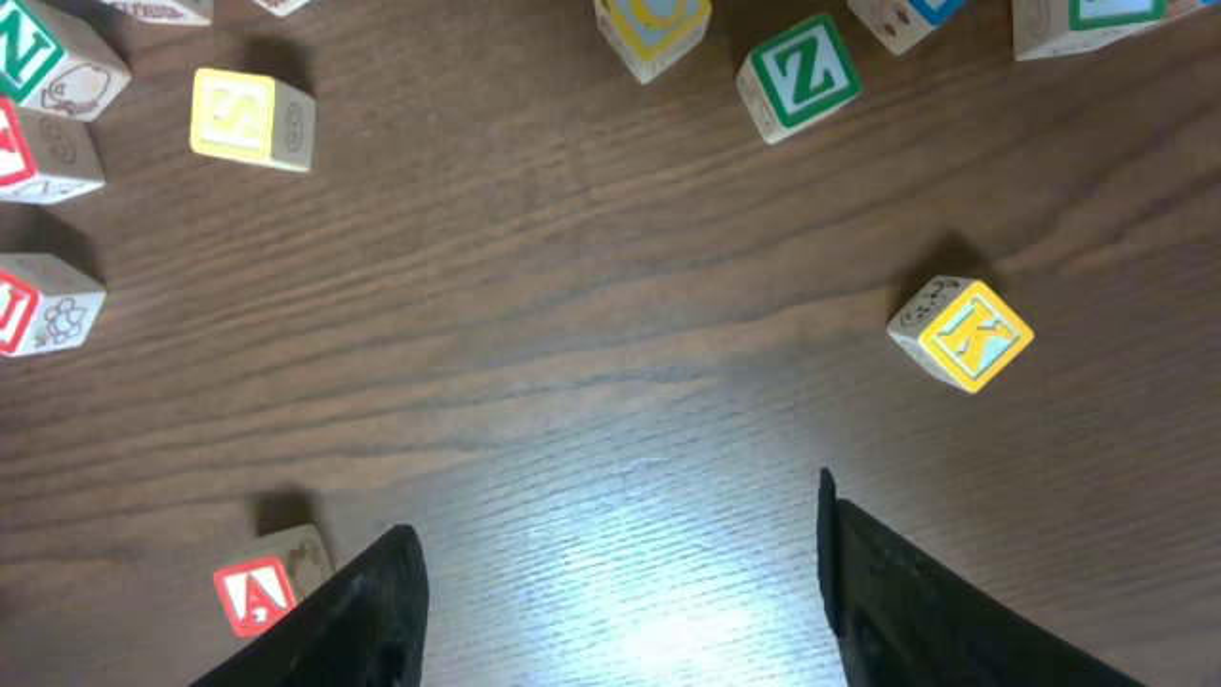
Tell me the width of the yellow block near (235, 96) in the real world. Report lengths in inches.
1
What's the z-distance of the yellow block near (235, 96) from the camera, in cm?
22
